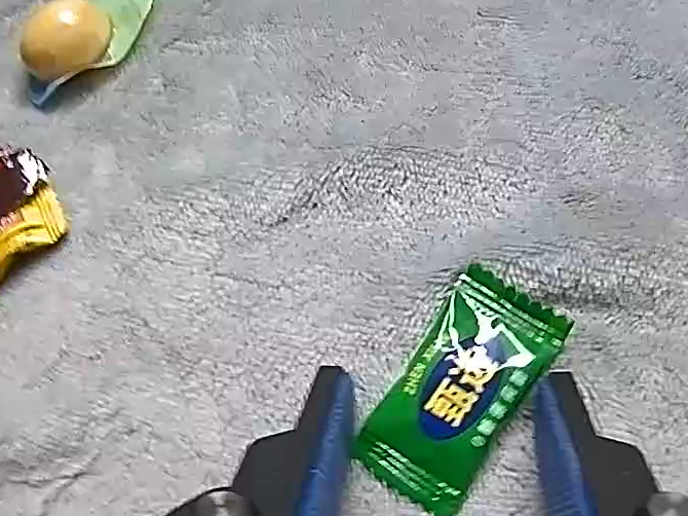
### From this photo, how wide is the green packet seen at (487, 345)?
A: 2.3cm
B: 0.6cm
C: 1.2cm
A: 2.3cm

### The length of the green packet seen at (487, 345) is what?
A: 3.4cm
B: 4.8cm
B: 4.8cm

